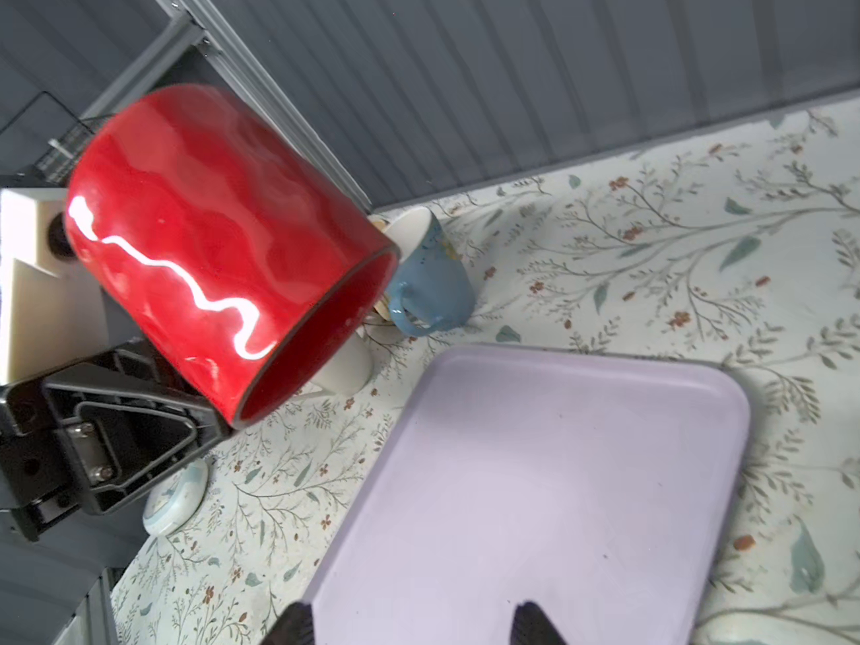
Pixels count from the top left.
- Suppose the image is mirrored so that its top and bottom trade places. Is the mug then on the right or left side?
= left
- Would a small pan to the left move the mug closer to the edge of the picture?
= no
